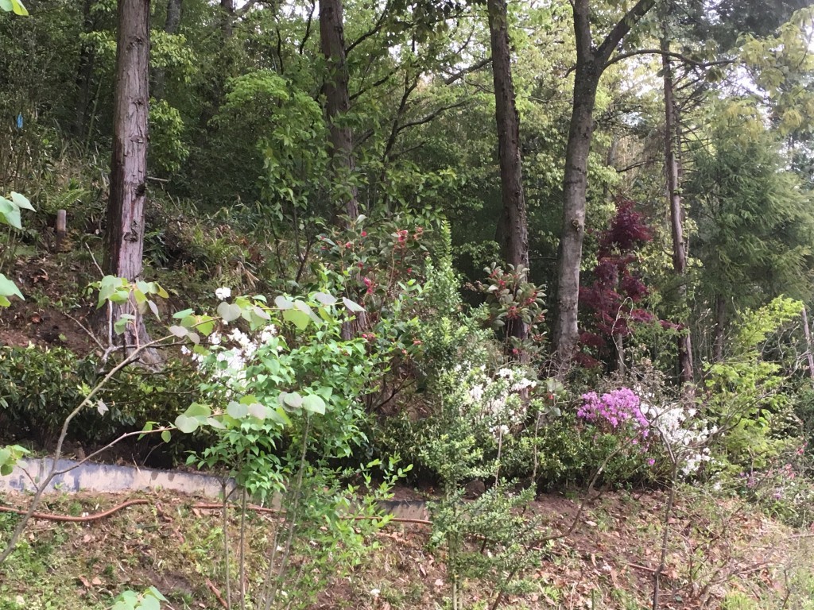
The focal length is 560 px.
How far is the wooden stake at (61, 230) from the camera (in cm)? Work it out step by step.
Edge pixels: (60, 209), (60, 250)
True size ≈ 38.4 cm
Size in pixels = 250 - 209 = 41 px
Distance from the camera = focal length * true size / size in pixels = 560 * 38.4 / 41 = 524.5 cm
